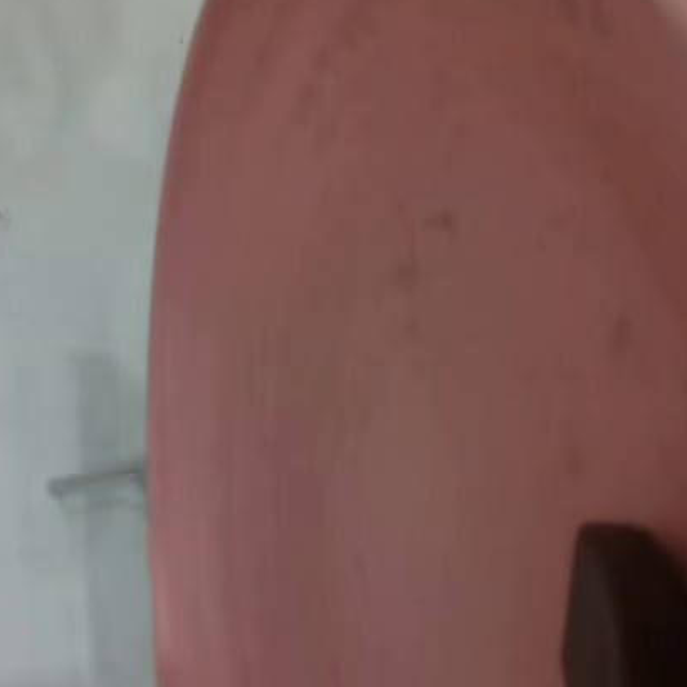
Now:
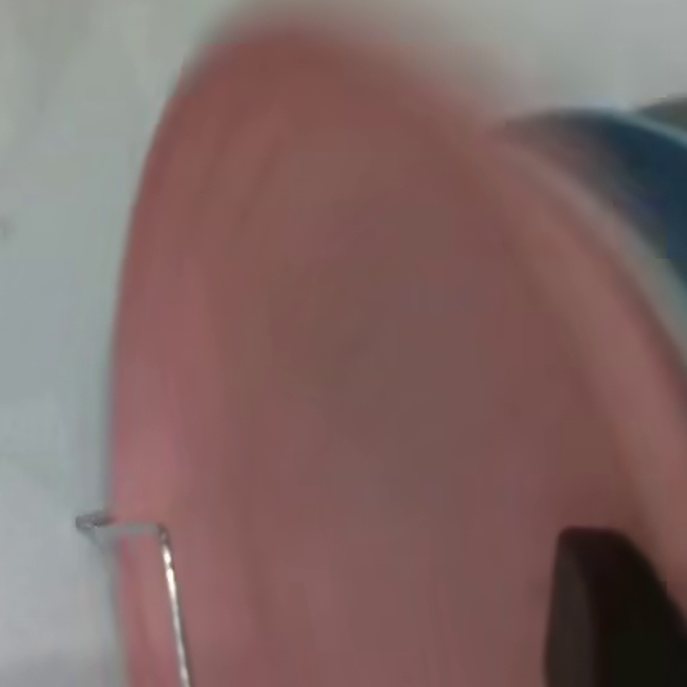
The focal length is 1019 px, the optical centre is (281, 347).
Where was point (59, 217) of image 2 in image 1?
[51, 214]
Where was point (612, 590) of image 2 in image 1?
on the gripper
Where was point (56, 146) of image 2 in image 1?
[53, 153]
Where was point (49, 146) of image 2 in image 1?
[47, 152]
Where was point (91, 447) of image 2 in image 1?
[64, 414]
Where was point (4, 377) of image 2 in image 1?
out of view
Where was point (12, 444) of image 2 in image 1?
out of view
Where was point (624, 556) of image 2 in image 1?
on the gripper
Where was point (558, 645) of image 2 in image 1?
on the gripper
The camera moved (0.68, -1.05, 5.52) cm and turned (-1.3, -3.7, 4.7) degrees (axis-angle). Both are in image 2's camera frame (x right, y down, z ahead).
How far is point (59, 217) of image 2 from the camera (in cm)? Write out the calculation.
Match in image 1: (51, 214)
Lens distortion: small
Corrected for the turn = (51, 214) rotated by (1.3, 3.7, -4.7) degrees = (108, 209)
Parallax in x = 108 - 59 = 49 px
Pixels from centre = 108 - 281 = -173 px
Depth = (focal length · move right - pixels from centre · move ahead) / parallax = (1019 · 0.68 - (-173) · 5.52) / 49 = (692.92 - (-954.96)) / 49 = 1647.88 / 49 = 33.6 cm
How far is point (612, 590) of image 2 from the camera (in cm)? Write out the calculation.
Match in image 1: it moves with the camera, so can't triangulate
Estimated depth ≈ 10.6 cm
